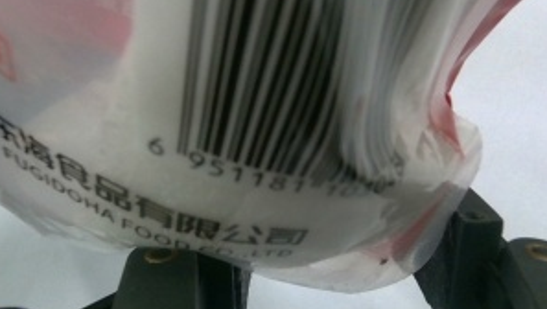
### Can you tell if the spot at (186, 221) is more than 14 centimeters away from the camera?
No.

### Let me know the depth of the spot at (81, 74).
5.6 centimeters.

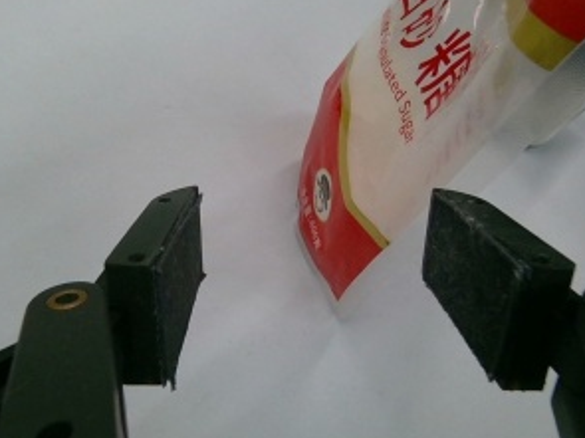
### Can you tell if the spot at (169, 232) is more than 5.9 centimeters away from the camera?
Yes.

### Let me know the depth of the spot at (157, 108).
23.0 centimeters.

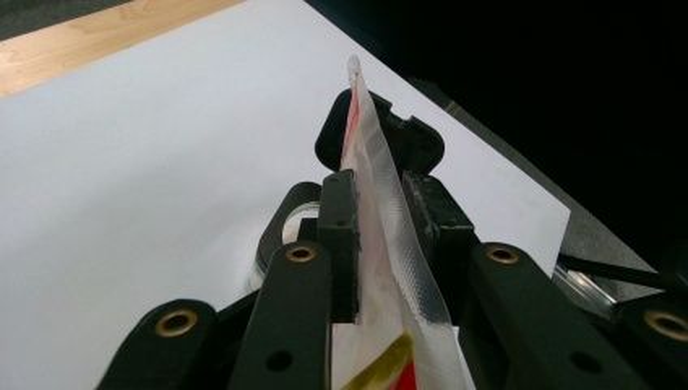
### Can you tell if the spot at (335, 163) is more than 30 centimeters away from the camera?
No.

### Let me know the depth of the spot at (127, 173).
29.5 centimeters.

